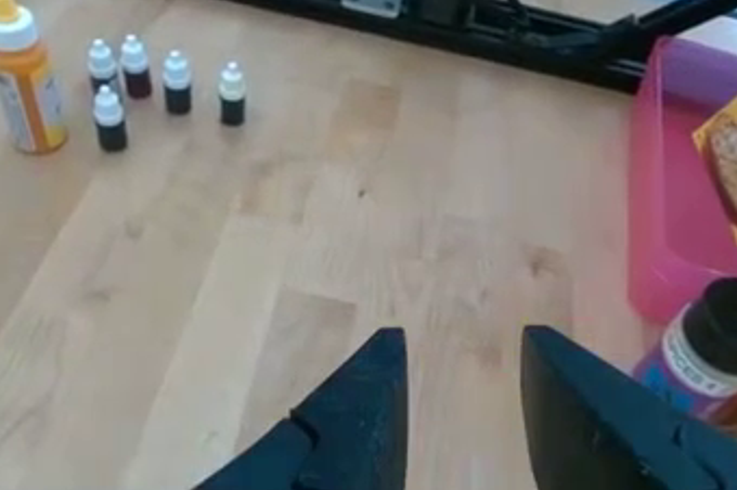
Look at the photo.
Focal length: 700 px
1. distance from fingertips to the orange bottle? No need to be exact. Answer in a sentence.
The distance from the fingertips to the orange bottle is 40 cm.
